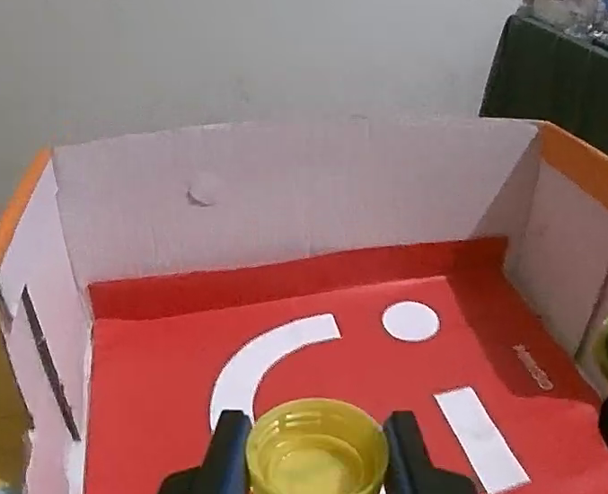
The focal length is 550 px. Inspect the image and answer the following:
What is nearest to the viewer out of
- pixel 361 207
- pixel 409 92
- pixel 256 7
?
pixel 361 207

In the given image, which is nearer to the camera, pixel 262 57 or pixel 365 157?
pixel 365 157

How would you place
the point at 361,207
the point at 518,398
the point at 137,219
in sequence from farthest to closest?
1. the point at 361,207
2. the point at 137,219
3. the point at 518,398

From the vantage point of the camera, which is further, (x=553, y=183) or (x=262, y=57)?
(x=262, y=57)

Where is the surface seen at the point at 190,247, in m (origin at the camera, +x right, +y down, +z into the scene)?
(-0.062, 0.000, 0.297)

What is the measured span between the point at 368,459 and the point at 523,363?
20.0 cm

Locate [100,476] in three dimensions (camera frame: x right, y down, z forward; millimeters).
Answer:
(-91, 100, 217)

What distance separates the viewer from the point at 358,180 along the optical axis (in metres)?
0.301

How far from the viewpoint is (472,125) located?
0.296 m

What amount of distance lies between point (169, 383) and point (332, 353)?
0.088 metres

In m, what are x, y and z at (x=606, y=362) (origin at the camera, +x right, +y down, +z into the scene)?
(0.076, 0.028, 0.121)

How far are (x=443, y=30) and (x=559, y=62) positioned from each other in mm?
313

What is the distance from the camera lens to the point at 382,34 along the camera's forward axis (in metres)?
1.261

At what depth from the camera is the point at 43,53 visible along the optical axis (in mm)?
1098

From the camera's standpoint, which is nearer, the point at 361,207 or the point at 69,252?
the point at 69,252

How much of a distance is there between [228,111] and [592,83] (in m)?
0.830

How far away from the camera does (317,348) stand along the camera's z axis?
0.293 metres

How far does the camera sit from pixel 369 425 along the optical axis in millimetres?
112

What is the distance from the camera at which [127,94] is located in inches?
47.29

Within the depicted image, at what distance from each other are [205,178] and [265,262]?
6.2 cm

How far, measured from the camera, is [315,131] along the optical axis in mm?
284

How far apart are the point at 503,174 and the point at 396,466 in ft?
0.835

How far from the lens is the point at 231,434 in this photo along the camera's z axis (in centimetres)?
10.7
